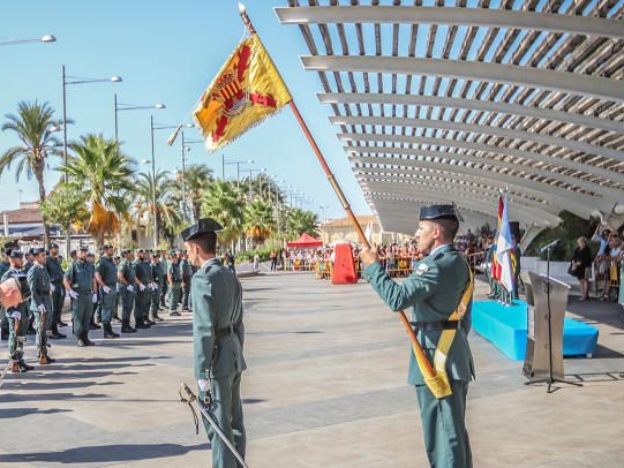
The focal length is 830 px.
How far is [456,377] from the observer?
5330 mm

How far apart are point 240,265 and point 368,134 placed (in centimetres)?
3155

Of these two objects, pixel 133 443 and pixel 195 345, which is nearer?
pixel 195 345

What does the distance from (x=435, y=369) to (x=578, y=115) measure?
1404cm

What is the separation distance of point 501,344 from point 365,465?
7.61 metres

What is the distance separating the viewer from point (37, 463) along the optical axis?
7121mm

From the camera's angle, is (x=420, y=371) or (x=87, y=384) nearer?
(x=420, y=371)

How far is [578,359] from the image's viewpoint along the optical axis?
12.6 metres

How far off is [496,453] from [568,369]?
4894 millimetres

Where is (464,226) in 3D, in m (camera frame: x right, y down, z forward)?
(10.55, -0.52, 59.71)

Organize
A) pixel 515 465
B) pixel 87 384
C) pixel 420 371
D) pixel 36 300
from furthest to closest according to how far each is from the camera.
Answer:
pixel 36 300
pixel 87 384
pixel 515 465
pixel 420 371

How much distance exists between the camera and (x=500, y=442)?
763 centimetres

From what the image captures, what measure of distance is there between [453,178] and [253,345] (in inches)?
779

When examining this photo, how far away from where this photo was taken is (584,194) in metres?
31.2

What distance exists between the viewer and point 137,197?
6614 centimetres

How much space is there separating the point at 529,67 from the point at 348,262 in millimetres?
25519

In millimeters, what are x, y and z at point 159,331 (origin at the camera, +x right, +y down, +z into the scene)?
(-3690, 2365, 19797)

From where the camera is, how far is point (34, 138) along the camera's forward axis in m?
41.2

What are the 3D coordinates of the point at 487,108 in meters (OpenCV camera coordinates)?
(3.78, -2.73, 18.64)

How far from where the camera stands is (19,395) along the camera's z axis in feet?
35.2

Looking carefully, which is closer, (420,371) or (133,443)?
(420,371)

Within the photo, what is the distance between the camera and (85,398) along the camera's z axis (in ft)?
34.2

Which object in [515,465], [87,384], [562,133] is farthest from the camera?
[562,133]
